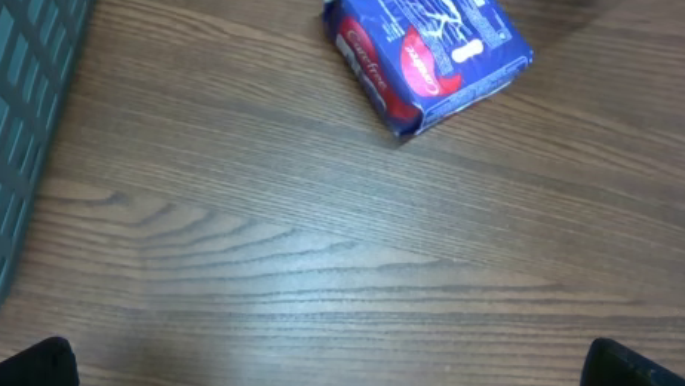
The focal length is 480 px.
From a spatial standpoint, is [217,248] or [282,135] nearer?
[217,248]

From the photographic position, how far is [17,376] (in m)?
0.075

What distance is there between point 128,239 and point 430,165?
243 millimetres

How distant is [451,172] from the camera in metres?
0.408

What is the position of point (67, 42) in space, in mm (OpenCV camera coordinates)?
(-185, -101, 314)

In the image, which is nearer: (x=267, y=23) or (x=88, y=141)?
(x=88, y=141)

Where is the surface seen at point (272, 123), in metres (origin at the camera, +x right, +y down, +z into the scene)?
(-0.057, -0.055, 0.384)

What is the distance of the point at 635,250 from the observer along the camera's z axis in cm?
42.8

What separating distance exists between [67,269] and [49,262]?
0.013 m

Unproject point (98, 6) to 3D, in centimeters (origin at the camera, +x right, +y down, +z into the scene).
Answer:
(-19.6, -15.0, 37.7)

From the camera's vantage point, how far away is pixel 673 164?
0.459 m

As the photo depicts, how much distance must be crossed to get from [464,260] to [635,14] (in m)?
0.323

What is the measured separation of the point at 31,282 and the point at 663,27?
612mm

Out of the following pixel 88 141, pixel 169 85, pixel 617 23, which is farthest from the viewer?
pixel 617 23

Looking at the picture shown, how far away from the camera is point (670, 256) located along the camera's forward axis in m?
0.434

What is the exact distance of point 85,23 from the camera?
34.8 cm

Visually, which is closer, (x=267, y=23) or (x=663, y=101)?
(x=267, y=23)

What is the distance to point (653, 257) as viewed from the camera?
0.430 m

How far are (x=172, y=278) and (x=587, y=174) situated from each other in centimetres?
36.2

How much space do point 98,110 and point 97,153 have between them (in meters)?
0.034

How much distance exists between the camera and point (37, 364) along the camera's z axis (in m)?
0.081

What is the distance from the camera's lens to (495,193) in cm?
41.2

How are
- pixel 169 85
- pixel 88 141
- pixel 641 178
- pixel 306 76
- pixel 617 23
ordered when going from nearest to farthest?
pixel 88 141, pixel 169 85, pixel 306 76, pixel 641 178, pixel 617 23
